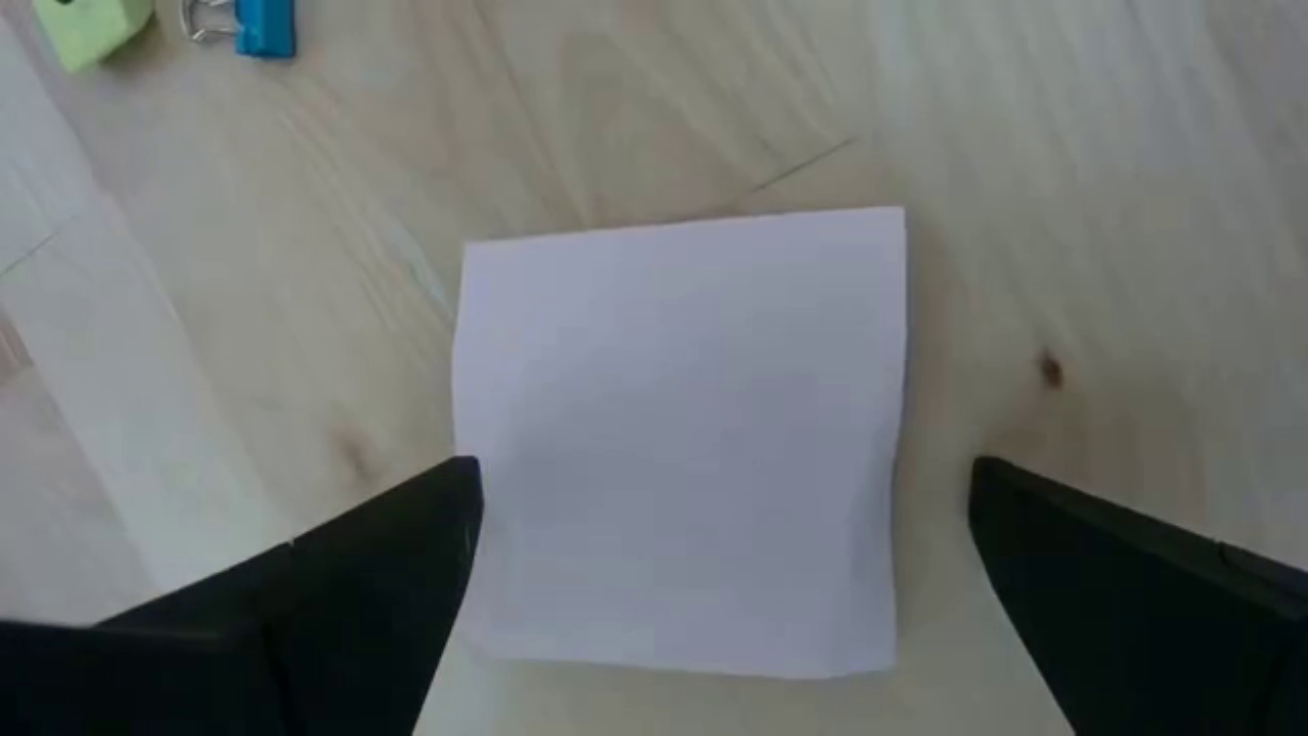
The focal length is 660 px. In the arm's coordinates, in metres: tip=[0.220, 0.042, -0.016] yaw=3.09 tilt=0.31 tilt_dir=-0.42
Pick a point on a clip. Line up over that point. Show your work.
Clip: pixel (266, 48)
Spot straight below the gripper: (720, 485)
Error right in the picture ≈ -0.077 m
Error up in the picture ≈ 0.070 m
Picture right, in the arm's axes = (cos(yaw), sin(yaw)) = (cos(3.09), sin(3.09)) = (-0.999, 0.052)
Picture up, in the arm's axes = (-sin(yaw), cos(yaw)) = (-0.052, -0.999)
Move = error right × picture right + error up × picture up = -0.077 × (-0.999, 0.052) + 0.070 × (-0.052, -0.999) = (0.073, -0.074) m
Target = tip + move = (0.220, 0.042) + (0.073, -0.074) = (0.293, -0.032) m
Length of the move = √(0.073² + (-0.074)²) = 0.104 m
Already lined up (within 0.02 m)? 0.104 ≥ 0.02, so no
